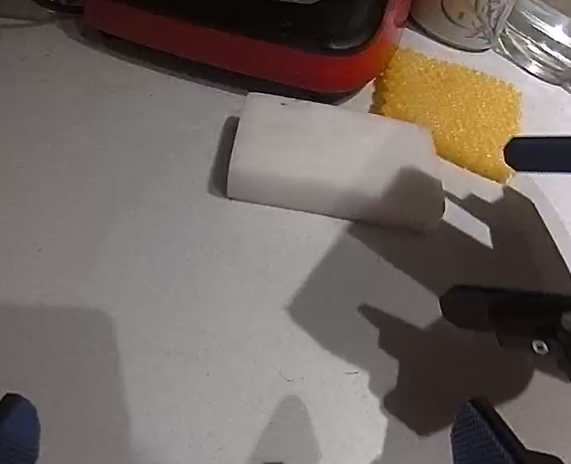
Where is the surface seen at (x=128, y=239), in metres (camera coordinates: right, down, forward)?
(-0.067, 0.003, 0.214)

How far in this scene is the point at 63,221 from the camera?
0.213 m

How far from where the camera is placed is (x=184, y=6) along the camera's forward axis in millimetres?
258

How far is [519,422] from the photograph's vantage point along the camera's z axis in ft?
0.632

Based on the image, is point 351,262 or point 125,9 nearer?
point 351,262

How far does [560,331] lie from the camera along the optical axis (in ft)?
0.434

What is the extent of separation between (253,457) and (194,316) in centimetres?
6.1

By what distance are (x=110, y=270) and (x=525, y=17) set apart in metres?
0.378

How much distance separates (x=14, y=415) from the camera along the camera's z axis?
0.307 feet

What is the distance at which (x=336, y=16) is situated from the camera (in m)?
0.249

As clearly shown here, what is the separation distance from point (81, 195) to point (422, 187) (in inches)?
6.32

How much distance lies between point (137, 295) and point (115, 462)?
2.68 inches

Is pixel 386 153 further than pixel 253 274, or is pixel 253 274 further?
pixel 386 153

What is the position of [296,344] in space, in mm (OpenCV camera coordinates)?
(4, 44, 198)

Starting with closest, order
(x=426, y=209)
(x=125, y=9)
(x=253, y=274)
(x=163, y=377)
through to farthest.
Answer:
(x=163, y=377) < (x=253, y=274) < (x=426, y=209) < (x=125, y=9)

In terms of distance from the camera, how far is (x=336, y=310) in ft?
0.692

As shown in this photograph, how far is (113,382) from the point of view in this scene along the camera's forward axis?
6.85 inches
